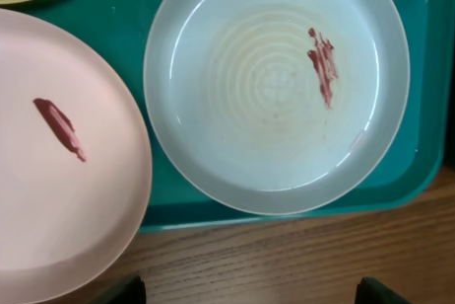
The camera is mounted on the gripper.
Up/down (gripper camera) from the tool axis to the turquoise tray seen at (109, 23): up
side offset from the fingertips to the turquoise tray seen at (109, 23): 9 centimeters left
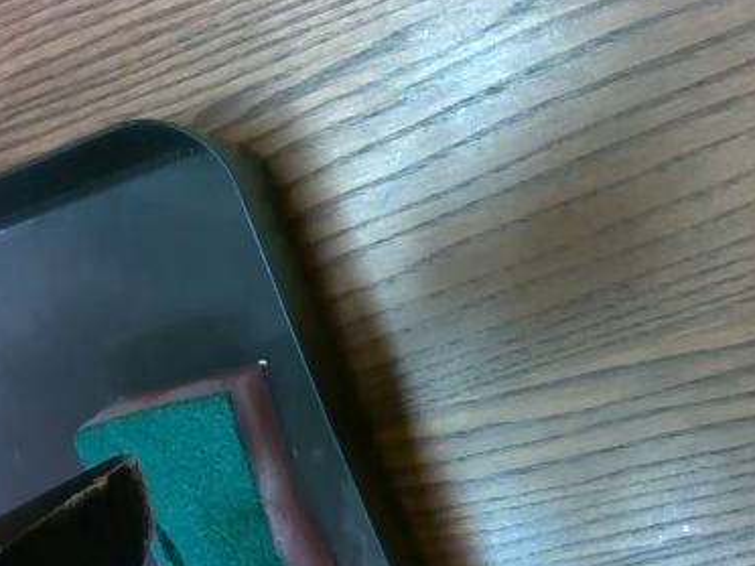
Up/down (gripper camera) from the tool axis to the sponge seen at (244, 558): down
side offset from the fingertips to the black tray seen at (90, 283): 13 centimeters left
